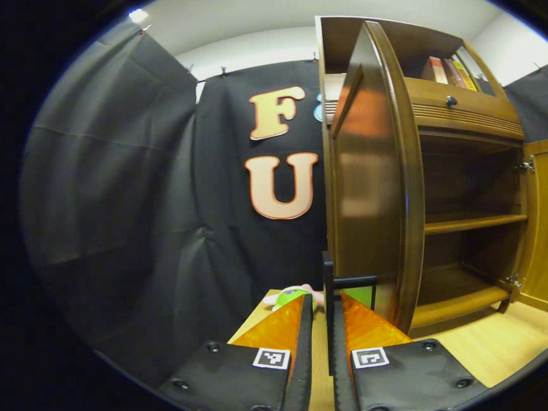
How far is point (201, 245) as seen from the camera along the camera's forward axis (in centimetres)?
86.5

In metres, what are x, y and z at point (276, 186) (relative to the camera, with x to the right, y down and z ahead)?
(0.008, -0.095, 0.879)

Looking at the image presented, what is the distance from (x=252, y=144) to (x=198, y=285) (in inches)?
29.96

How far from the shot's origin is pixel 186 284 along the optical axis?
757mm

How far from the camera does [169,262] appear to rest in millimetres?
714

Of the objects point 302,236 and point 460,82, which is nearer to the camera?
point 460,82

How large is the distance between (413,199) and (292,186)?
766 millimetres

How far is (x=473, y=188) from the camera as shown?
1.553ft

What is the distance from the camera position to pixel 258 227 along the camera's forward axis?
0.945 metres

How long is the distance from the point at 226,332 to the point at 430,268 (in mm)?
1016

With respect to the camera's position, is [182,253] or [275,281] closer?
[182,253]

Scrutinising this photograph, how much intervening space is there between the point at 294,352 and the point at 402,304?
79 mm

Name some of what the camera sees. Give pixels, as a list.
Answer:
- plush toy (291, 296)

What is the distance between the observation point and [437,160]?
0.541m

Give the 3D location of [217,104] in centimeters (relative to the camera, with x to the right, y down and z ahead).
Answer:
(-33.5, -60.5, 95.4)

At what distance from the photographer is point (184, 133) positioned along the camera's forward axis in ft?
2.789

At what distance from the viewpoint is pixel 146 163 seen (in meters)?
0.641

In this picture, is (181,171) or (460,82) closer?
(460,82)
